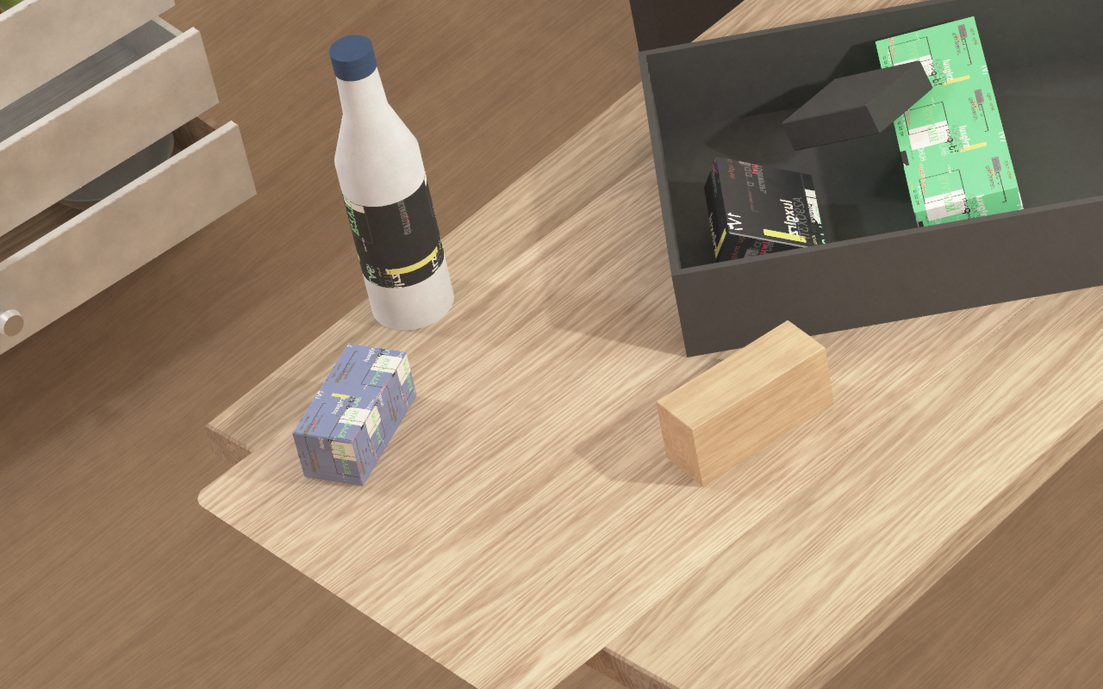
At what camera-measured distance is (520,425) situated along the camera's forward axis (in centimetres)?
284.7

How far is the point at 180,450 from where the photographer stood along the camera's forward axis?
13.860 feet

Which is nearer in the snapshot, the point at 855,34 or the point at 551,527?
the point at 551,527

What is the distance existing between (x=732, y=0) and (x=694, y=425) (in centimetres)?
184.9

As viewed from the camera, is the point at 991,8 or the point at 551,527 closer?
the point at 551,527

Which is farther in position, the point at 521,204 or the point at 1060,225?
the point at 521,204

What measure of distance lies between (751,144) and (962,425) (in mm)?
354

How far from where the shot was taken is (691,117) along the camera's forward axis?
3.06m

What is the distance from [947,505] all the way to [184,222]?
1703 millimetres

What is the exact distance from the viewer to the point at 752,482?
9.073ft

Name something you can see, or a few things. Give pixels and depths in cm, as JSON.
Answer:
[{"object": "box", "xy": [952, 127], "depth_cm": 289.5}]

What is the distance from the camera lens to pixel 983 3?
9.873 feet

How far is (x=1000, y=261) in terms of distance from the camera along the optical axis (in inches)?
111.68

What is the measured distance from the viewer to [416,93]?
461.7 cm

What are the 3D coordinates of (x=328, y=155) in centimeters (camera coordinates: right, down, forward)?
(-24.6, -20.9, 455.8)

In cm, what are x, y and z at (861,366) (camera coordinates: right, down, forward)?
(21.3, 1.5, 283.5)

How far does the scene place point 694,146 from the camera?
9.985 ft

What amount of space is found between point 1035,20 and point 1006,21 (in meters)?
0.02
